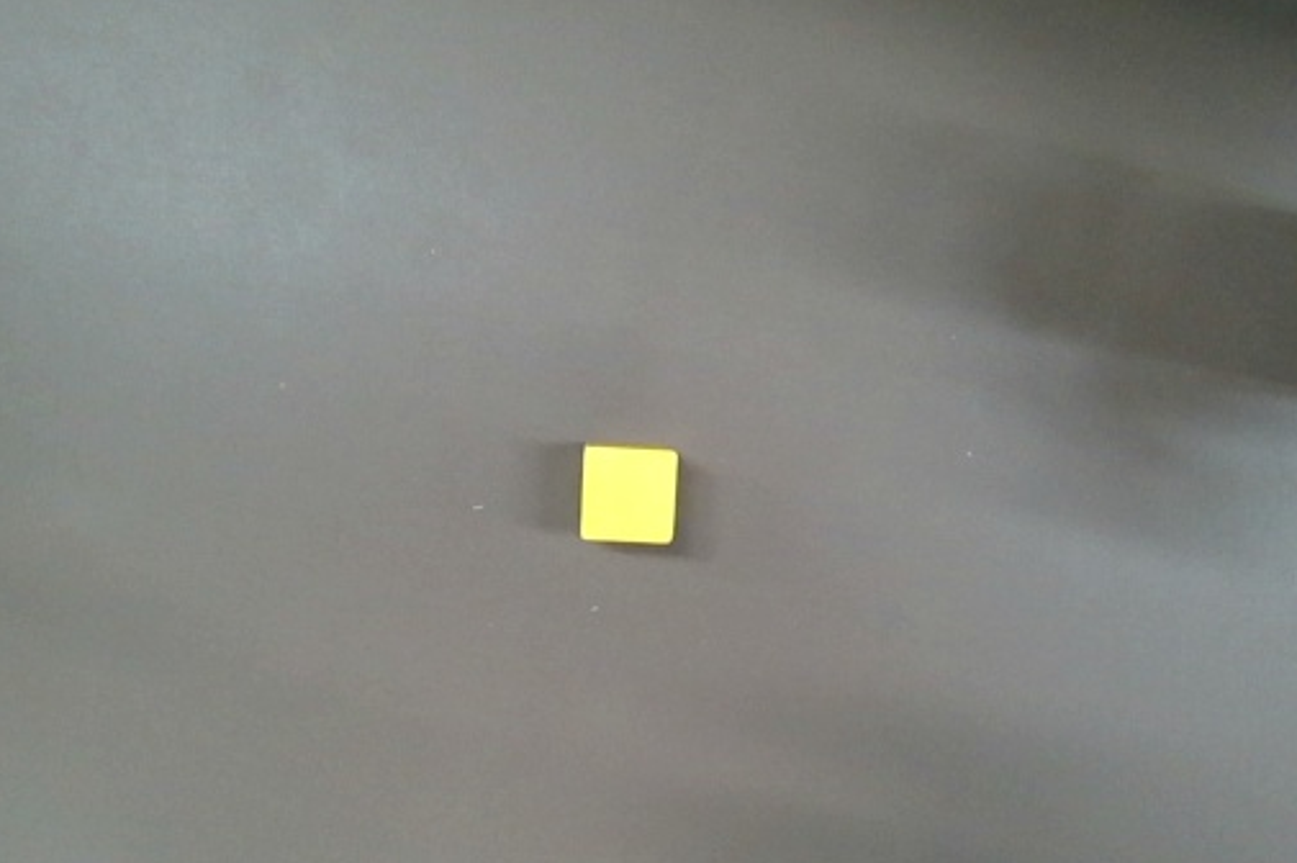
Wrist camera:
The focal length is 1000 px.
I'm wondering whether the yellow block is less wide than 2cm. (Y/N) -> N
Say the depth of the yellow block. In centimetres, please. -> 52.2
